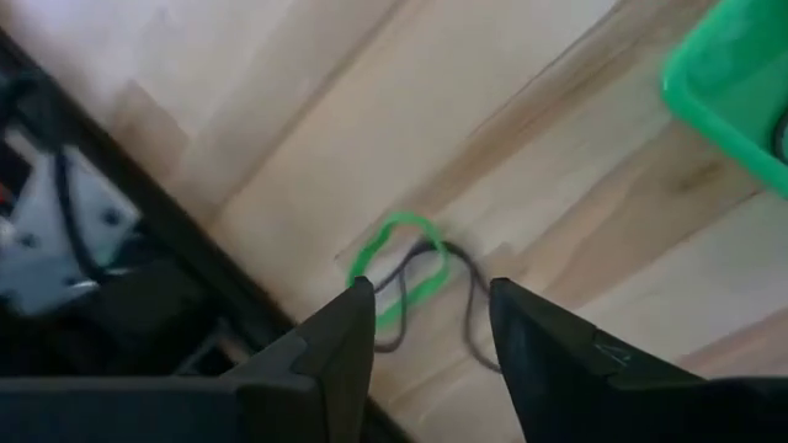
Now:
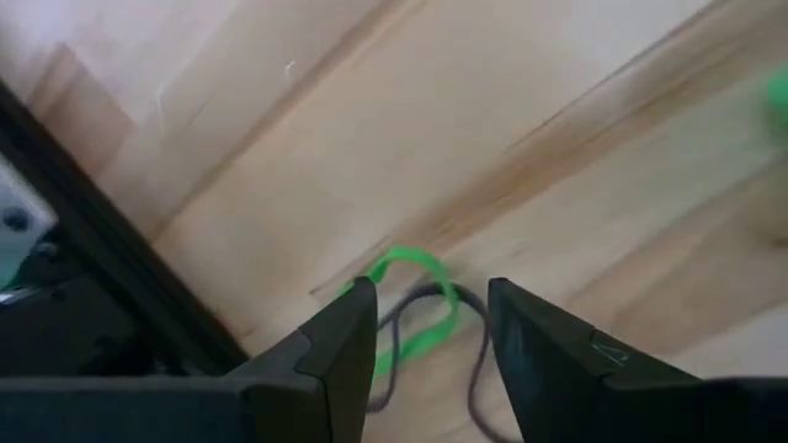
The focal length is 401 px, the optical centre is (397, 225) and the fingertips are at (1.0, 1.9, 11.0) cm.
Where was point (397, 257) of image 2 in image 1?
[399, 223]
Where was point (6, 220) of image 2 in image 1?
[102, 218]
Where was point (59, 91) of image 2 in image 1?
[131, 118]
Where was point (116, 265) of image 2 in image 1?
[185, 247]
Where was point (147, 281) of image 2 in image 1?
[207, 259]
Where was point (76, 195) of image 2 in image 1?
[151, 196]
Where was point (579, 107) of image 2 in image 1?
[529, 90]
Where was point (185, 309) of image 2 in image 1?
[237, 280]
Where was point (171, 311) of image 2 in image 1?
[227, 282]
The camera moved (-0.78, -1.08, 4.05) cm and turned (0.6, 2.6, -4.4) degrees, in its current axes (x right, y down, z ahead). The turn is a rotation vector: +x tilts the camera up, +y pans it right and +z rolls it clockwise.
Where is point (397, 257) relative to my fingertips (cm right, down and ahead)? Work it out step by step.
Same point in image 1: (399, 223)
Lens distortion: small
Without the rotation = (399, 223) rotated by (-0.6, -2.6, 4.4) degrees = (381, 227)
Shift in y = 227 - 257 = -30 px
Pixels from centre = 227 - 225 = 2 px
Depth = (focal length × move down - pixels from centre × move ahead) / shift = (401 × (-1.08) - 2 × 4.05) / (-30) = (-433.08 - 8.1) / (-30) = -441.18 / (-30) = 14.7 cm
Right of the camera = (x - centre x) × depth / focal length = (397 - 397) × 14.7 / 401 = 0.0 cm
Down from the camera = (y - centre y) × depth / focal length = (257 - 225) × 14.7 / 401 = 1.2 cm
From the fingertips = (right, down, depth) - fingertips = (0.0, 1.2, 14.7) - (1.0, 1.9, 11.0) = (-1.0, -0.7, 3.7) cm
Between the fingers? no
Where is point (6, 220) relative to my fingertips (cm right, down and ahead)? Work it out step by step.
Same point in image 1: (102, 218)
Lens distortion: small
Without the rotation = (102, 218) rotated by (-0.6, -2.6, 4.4) degrees = (74, 198)
Shift in x = 74 - 6 = 68 px
Pixels from centre = 74 - 397 = -323 px
Depth = (focal length × move right - pixels from centre × move ahead) / shift = (401 × (-0.78) - (-323) × 4.05) / 68 = (-312.78 - (-1308.15)) / 68 = 995.37 / 68 = 14.6 cm
Right of the camera ≈ -14.4 cm
Down from the camera ≈ -0.2 cm
From the fingertips = (right, down, depth) - fingertips = (-14.4, -0.2, 14.6) - (1.0, 1.9, 11.0) = (-15.4, -2.1, 3.6) cm
Between the fingers? no
